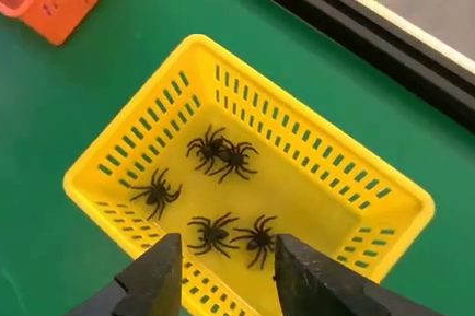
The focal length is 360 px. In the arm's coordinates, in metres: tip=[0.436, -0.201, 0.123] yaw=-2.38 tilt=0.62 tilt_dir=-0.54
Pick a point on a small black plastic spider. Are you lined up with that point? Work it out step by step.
Small black plastic spider: at (159, 197)
Spot straight below the gripper: (256, 268)
Error right in the picture ≈ -0.060 m
Error up in the picture ≈ 0.045 m
Picture right, in the arm's axes = (cos(yaw), sin(yaw)) = (cos(-2.38), sin(-2.38)) = (-0.724, -0.690)
Picture up, in the arm's axes = (-sin(yaw), cos(yaw)) = (0.690, -0.724)
Move = error right × picture right + error up × picture up = -0.060 × (-0.724, -0.690) + 0.045 × (0.690, -0.724) = (0.074, 0.009) m
Goal = tip + move = (0.436, -0.201) + (0.074, 0.009) = (0.510, -0.192) m
Distance to move = √(0.074² + 0.009²) = 0.075 m
Lined up (within 0.02 m)? 0.075 ≥ 0.02, so no
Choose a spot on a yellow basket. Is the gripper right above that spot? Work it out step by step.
Yellow basket: at (342, 200)
Spot straight below the gripper: (256, 268)
Error right in the picture ≈ 0.054 m
Error up in the picture ≈ 0.040 m
Picture right, in the arm's axes = (cos(yaw), sin(yaw)) = (cos(-2.38), sin(-2.38)) = (-0.724, -0.690)
Picture up, in the arm's axes = (-sin(yaw), cos(yaw)) = (0.690, -0.724)
Move = error right × picture right + error up × picture up = 0.054 × (-0.724, -0.690) + 0.040 × (0.690, -0.724) = (-0.011, -0.066) m
Goal = tip + move = (0.436, -0.201) + (-0.011, -0.066) = (0.425, -0.267) m
Distance to move = √((-0.011)² + (-0.066)²) = 0.067 m
Lined up (within 0.02 m)? 0.067 ≥ 0.02, so no
